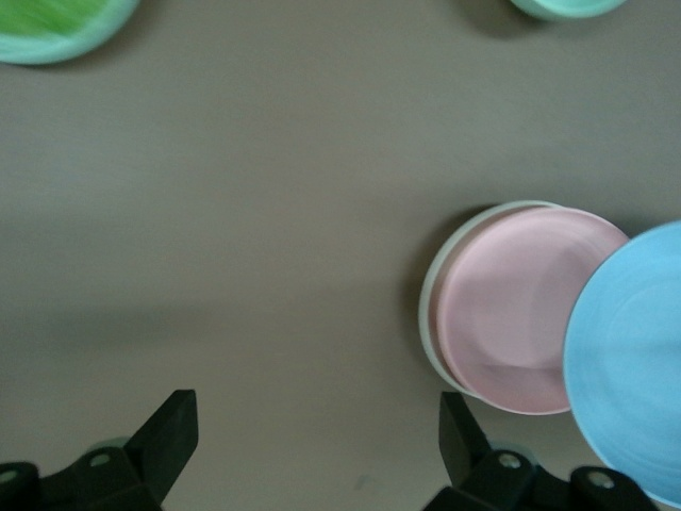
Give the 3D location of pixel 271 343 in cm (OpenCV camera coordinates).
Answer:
(-6.6, 7.7, 38.1)

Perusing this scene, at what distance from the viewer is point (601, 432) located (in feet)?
1.015

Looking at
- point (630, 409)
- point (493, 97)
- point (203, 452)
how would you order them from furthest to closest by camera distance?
point (203, 452)
point (493, 97)
point (630, 409)

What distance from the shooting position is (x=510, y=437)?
17.29 inches

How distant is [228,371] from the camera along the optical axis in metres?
0.380

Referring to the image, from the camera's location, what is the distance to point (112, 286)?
0.350 metres

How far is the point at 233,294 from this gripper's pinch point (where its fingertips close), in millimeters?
223

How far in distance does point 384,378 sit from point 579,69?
338 mm

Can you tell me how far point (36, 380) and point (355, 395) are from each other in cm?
28.4

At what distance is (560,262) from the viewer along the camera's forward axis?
1.202 ft

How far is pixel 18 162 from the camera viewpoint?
322mm

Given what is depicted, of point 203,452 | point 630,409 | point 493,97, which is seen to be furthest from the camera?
point 203,452

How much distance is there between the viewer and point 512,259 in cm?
36.1

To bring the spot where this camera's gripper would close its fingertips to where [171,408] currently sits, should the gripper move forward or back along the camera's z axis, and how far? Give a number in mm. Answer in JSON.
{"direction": "back", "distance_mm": 30}

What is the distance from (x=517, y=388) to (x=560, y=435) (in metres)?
0.131

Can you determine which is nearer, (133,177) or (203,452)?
(133,177)

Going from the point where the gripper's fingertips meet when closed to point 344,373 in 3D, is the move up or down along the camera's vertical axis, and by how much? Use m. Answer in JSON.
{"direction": "down", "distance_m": 0.047}

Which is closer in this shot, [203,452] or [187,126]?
[187,126]

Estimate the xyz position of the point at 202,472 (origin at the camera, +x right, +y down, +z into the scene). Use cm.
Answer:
(-13.7, 20.5, 39.6)

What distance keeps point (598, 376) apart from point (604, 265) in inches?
3.56

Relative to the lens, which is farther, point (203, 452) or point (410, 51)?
point (203, 452)

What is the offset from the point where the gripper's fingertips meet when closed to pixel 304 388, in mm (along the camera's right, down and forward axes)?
(-27, 60, 230)

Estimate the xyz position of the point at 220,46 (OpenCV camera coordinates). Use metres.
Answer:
(-0.098, -0.171, 0.327)

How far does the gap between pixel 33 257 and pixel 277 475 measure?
297 mm

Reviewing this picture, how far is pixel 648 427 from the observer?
319 millimetres

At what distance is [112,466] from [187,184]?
0.275 meters

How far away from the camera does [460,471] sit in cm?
12.2
